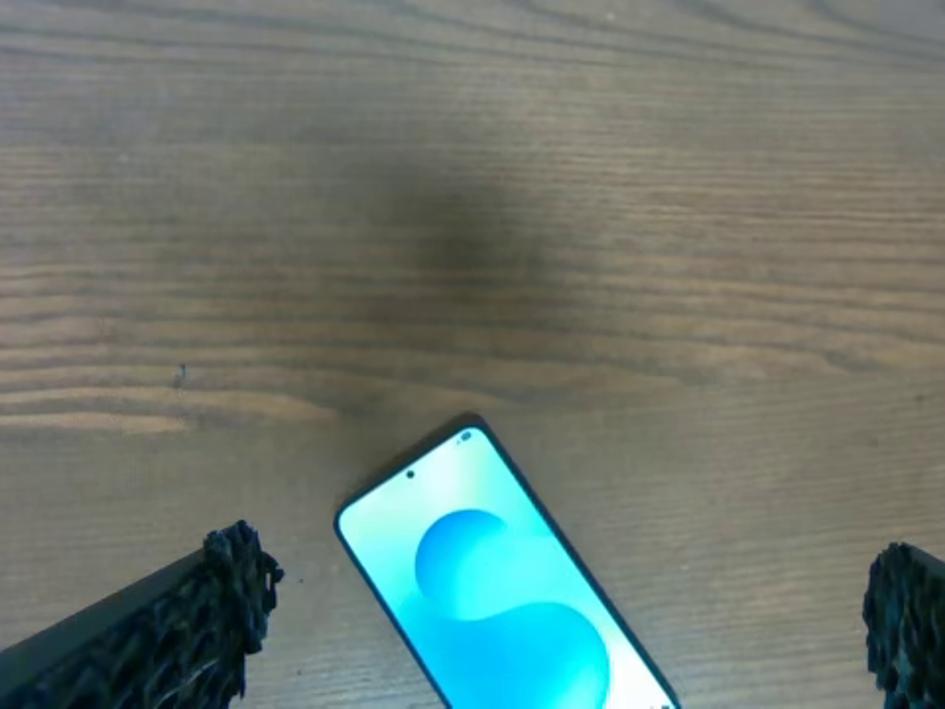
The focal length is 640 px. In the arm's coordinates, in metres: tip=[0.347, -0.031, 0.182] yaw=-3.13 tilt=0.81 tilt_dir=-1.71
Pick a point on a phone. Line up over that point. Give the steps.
Phone: pixel (501, 603)
Where the gripper would land: (495, 580)
Offset right in the picture ≈ 0.003 m
Offset up in the picture ≈ -0.009 m
Picture right, in the arm's axes = (cos(yaw), sin(yaw)) = (cos(-3.13), sin(-3.13)) = (-1.000, -0.012)
Picture up, in the arm's axes = (-sin(yaw), cos(yaw)) = (0.012, -1.000)
Move = offset right × picture right + offset up × picture up = 0.003 × (-1.000, -0.012) + (-0.009) × (0.012, -1.000) = (-0.003, 0.009) m
Goal = tip + move = (0.347, -0.031) + (-0.003, 0.009) = (0.344, -0.022) m
Length of the move = √((-0.003)² + 0.009²) = 0.009 m
Already lined up (within 0.02 m)? 0.009 < 0.02, so yes
